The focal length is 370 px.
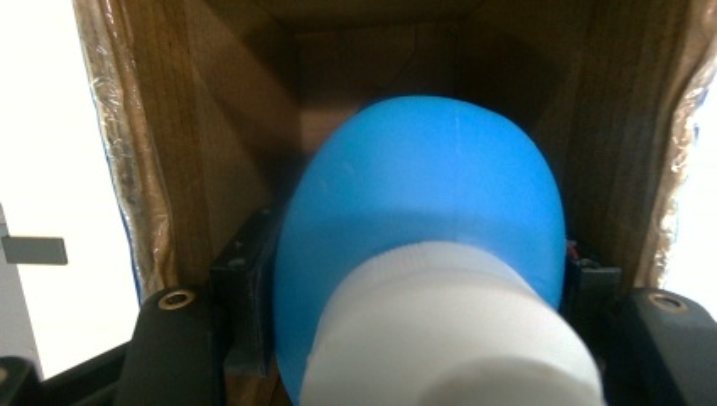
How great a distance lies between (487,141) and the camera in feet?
0.215

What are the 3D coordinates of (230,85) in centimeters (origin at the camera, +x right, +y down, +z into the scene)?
(-3.3, -3.0, 9.3)

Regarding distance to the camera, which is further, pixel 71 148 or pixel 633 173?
pixel 71 148

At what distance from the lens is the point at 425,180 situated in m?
0.063

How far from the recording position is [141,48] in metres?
0.067

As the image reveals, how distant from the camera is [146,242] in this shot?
72 mm

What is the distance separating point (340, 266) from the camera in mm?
65

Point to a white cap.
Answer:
(448, 337)

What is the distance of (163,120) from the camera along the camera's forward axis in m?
0.074

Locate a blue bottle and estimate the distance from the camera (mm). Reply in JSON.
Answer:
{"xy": [423, 185], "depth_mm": 63}

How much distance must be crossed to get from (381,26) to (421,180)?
0.165 m

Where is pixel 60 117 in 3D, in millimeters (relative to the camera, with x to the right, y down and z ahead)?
(-200, -58, 244)

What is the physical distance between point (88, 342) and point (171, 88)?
312mm

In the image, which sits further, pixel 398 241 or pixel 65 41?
pixel 65 41

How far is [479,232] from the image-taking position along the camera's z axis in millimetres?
64

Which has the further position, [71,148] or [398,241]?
[71,148]

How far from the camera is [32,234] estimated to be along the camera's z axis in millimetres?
268

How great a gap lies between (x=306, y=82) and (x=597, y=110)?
164 millimetres

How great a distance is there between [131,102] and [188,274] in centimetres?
3.4
